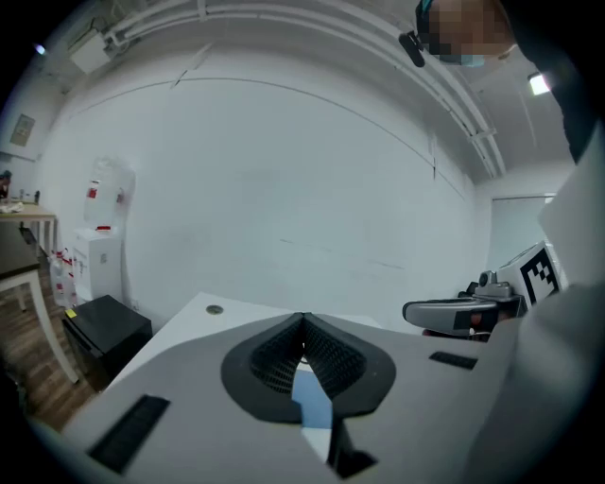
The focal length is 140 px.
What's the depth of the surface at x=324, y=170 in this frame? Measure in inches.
The camera is 32.4 inches from the surface at x=324, y=170.

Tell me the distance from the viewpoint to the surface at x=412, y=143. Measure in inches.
Roughly 37.6 inches.

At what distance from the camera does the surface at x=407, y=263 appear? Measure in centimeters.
Depth: 101.8 centimeters.

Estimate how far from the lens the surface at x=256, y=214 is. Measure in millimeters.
I'd say 770 millimeters.

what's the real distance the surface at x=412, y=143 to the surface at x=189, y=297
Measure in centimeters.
It's about 214.1 centimeters.

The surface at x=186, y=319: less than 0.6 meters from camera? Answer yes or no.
Yes

